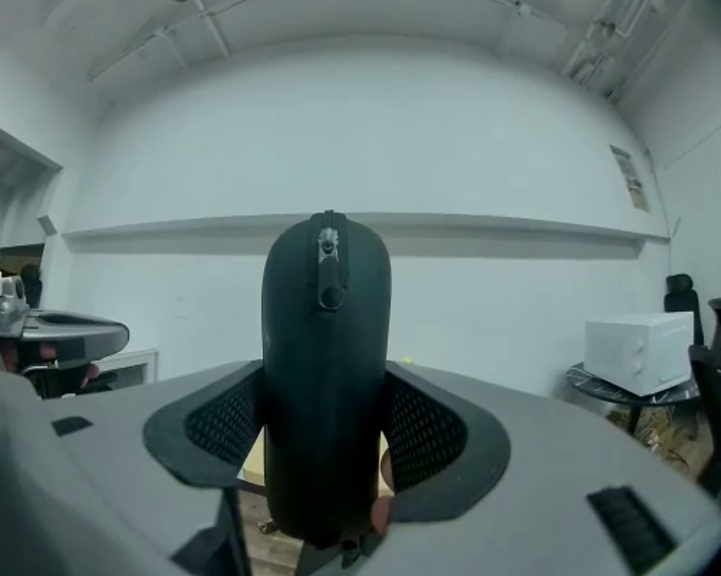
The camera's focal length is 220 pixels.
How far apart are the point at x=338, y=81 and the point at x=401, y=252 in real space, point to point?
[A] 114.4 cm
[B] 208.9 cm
A

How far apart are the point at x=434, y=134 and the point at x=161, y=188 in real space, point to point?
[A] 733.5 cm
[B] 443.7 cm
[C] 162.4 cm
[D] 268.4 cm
C

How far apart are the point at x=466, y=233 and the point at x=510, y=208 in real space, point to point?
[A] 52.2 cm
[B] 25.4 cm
B

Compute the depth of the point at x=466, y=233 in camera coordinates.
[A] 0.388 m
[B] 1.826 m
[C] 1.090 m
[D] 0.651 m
C

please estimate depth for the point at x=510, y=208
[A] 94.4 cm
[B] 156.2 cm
A

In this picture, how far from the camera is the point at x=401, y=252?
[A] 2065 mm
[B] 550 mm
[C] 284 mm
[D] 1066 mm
D

